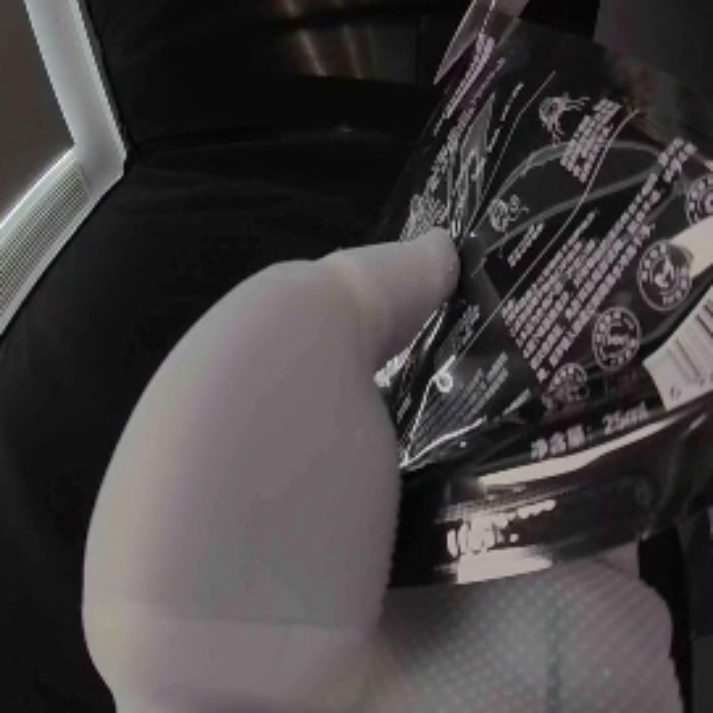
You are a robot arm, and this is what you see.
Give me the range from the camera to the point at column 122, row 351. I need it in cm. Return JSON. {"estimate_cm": 81.0}
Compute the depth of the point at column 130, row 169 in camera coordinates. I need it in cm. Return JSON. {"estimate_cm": 127.5}
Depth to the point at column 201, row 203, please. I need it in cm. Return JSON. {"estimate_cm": 110.9}
